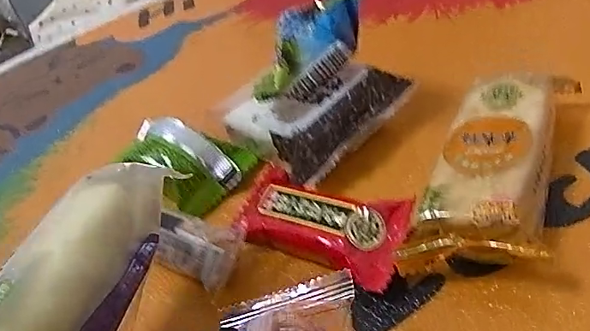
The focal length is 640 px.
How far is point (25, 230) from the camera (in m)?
0.321
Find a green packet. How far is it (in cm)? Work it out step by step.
Position in the image: (212, 166)
Edges: (144, 123), (230, 192)
Size in pixels = √((230 − 144)² + (192 − 123)²) = 110 px
Actual size ≈ 5.2 cm
Distance from the camera = focal length × actual size / size in pixels = 640 × 5.2 / 110 = 30.3 cm
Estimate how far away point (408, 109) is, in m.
0.291
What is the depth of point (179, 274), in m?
0.255
